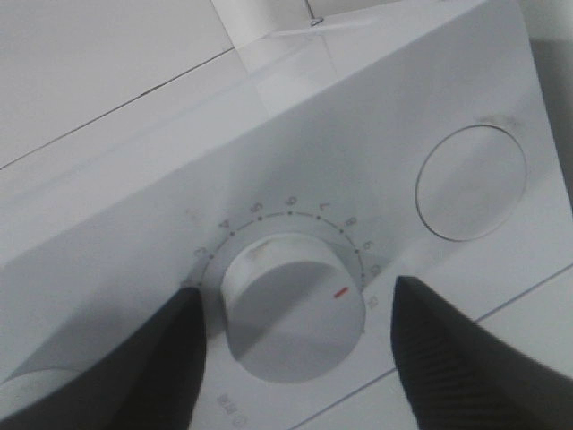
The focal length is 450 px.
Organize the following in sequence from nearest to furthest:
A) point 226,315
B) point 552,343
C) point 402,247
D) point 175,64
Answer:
point 226,315 < point 402,247 < point 552,343 < point 175,64

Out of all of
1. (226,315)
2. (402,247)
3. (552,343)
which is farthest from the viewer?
(552,343)

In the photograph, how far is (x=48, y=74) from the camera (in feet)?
2.27

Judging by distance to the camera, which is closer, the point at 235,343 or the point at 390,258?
the point at 235,343

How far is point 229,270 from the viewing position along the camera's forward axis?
0.12 metres

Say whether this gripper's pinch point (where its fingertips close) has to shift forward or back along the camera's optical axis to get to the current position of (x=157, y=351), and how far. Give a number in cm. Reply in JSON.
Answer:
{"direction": "back", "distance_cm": 3.0}

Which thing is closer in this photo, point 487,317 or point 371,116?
point 371,116

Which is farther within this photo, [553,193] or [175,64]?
[175,64]

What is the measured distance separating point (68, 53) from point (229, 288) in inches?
27.83

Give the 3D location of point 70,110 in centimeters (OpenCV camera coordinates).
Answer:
(-34.5, -14.1, 72.1)

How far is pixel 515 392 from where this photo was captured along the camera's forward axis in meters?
0.07

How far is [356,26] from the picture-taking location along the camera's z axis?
175mm

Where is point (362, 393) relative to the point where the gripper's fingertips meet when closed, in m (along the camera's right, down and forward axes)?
(0.019, 0.022, 0.027)

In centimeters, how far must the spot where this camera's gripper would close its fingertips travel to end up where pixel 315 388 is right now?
2.9

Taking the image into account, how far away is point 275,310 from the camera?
0.11m

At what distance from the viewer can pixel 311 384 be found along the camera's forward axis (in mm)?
137

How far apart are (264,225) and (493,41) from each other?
7.8cm

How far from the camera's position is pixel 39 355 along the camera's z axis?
11.6 centimetres

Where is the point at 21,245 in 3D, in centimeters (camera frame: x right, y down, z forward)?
(-6.6, 1.1, 11.3)

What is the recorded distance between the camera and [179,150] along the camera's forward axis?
124 mm

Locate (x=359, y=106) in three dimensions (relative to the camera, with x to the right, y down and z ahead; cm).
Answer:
(1.9, -2.4, 11.8)

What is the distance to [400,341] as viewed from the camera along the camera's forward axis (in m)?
0.11

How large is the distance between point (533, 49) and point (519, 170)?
1.80 inches

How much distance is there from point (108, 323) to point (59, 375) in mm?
17

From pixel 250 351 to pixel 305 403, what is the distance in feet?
0.13

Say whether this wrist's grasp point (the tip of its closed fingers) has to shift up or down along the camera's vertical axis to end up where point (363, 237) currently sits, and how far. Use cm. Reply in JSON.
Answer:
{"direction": "up", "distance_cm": 2.8}

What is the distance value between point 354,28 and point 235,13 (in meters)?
0.49
